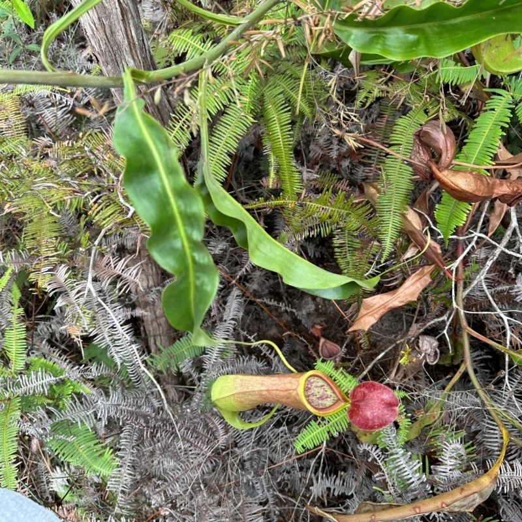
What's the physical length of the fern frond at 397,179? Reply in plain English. Roughly 14.7 cm.
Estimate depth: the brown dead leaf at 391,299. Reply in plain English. Roughly 55.9 cm.
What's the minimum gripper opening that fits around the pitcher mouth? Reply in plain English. Probably around 3.4 cm.
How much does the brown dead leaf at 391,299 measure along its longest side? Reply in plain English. 10.5 cm.
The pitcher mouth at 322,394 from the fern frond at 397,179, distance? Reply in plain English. Roughly 21.8 cm.
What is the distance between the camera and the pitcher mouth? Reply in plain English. Close to 51.8 cm.
